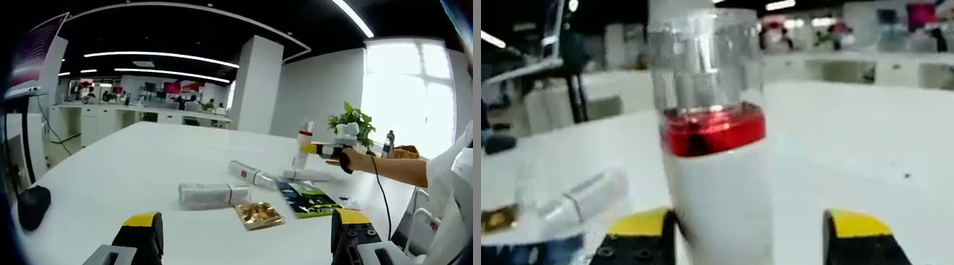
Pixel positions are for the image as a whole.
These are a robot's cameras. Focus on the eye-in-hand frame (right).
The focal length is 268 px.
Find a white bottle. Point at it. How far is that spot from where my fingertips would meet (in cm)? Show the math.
Where the fingertips would meet: pixel (774, 209), depth ~ 12.8 cm
White bottle: pixel (719, 206), depth ~ 8.9 cm
Ahead = object depth - fingertip depth = 8.9 - 12.8 = -3.9 cm
Right of the fingertips ~ -2.3 cm
Down from the fingertips ~ -1.8 cm
Total distance = sqrt(ahead**2 + right**2 + down**2) = sqrt((-3.9)**2 + (-2.3)**2 + (-1.8)**2) = 4.9 cm
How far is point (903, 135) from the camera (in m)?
0.39
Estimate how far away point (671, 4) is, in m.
4.28
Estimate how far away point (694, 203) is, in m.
0.09
